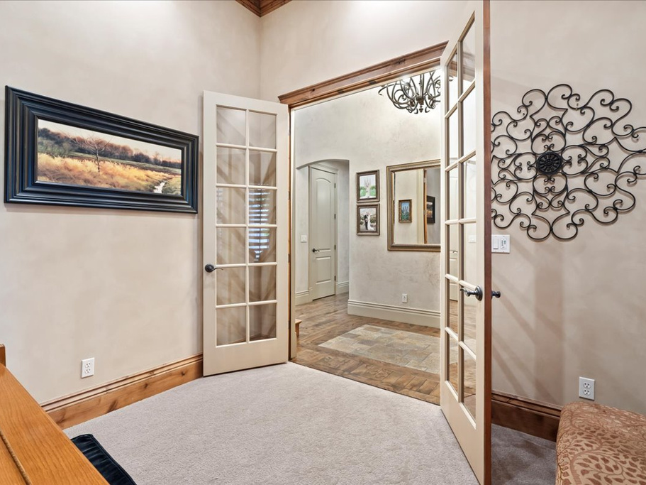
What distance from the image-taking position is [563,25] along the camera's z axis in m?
1.89

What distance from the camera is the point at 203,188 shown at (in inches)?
112

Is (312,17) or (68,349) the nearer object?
(68,349)

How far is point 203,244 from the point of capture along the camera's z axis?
2851 millimetres

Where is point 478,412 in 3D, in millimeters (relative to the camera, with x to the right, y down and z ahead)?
(736, 804, 1612)

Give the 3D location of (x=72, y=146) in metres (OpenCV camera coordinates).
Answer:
(-1.52, -0.58, 2.17)

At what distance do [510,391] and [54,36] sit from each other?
3445 millimetres

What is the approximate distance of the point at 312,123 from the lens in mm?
5762

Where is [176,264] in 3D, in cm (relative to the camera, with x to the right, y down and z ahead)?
(-112, 17, 272)

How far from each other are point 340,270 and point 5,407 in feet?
20.7

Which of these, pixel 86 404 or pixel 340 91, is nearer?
pixel 86 404

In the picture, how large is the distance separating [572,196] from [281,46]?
2.76 metres

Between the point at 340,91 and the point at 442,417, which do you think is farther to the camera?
the point at 340,91

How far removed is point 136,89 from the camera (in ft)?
8.11

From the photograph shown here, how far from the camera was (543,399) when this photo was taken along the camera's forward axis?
1.97m

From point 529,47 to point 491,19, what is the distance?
1.01 ft

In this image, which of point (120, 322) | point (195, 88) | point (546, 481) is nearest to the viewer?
point (546, 481)

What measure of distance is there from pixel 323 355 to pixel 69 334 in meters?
2.05

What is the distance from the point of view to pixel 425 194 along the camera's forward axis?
4.59 metres

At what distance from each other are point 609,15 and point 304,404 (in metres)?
2.90

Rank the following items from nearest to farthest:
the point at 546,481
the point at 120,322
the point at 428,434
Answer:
the point at 546,481 → the point at 428,434 → the point at 120,322

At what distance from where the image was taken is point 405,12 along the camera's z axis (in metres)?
2.50

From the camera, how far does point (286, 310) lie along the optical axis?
3.16 meters
